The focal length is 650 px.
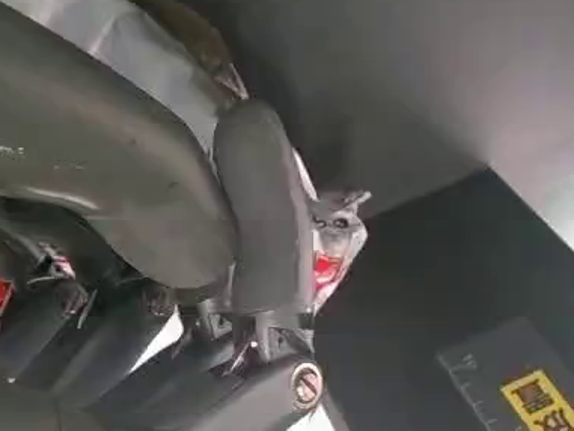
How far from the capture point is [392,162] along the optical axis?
1.148 feet

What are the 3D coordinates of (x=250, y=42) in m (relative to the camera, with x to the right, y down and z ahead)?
(-0.014, -0.067, 0.263)

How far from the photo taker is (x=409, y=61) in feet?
1.00

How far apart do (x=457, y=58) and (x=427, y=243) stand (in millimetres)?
95

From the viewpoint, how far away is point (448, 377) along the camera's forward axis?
11.62 inches

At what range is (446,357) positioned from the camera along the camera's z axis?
0.30m

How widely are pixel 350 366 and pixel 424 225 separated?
0.313ft

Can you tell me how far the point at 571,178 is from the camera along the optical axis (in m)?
0.44

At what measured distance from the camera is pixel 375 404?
0.29 metres

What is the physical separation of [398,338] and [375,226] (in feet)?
0.24

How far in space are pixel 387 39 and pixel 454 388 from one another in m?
0.16

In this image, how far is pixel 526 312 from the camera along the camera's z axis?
0.31m

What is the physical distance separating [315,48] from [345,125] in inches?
1.97

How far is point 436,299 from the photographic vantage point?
1.065 feet

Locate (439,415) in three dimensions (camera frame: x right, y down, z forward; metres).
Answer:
(0.067, 0.089, 0.284)

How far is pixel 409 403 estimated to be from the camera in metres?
0.29

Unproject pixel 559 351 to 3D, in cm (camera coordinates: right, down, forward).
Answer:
(12.5, 6.3, 29.6)

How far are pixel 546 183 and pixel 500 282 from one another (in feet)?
0.44
